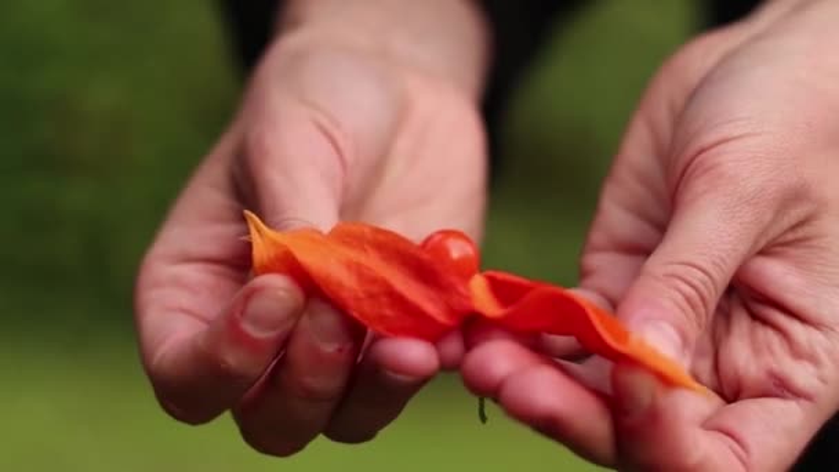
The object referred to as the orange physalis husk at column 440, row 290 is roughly 103mm long.
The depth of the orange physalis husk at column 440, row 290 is 415mm.
